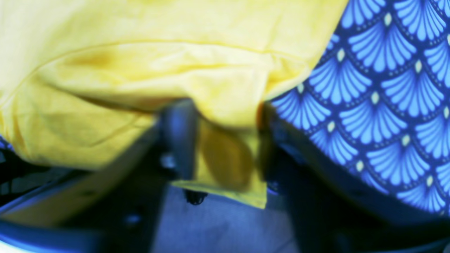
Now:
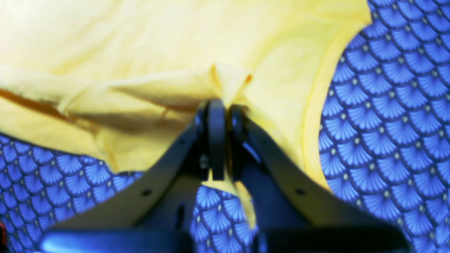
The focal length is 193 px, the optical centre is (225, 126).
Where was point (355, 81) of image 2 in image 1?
out of view
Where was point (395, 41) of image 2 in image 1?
out of view
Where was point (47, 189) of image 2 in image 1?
out of view
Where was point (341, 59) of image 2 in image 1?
out of view
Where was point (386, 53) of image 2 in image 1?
out of view
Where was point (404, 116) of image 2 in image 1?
out of view
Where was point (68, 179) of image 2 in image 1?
out of view
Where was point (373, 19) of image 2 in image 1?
out of view
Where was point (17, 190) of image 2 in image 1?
out of view
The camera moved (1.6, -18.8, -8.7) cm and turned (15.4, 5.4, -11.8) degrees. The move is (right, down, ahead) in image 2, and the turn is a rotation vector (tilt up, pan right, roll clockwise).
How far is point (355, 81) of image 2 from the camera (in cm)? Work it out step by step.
In image 1: out of view, so can't triangulate
Estimated depth ~ 20.8 cm
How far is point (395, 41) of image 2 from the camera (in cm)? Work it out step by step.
In image 1: out of view, so can't triangulate
Estimated depth ~ 20.8 cm
